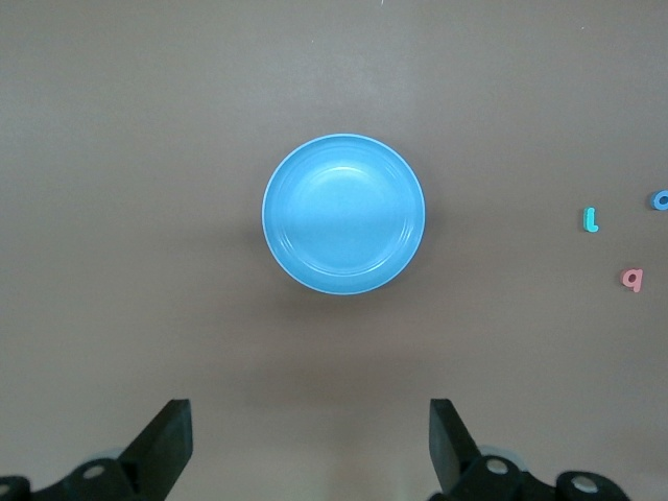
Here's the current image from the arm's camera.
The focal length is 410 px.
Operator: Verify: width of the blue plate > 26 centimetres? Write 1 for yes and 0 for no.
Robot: 0
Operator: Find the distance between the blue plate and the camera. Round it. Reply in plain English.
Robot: That's 50 centimetres.
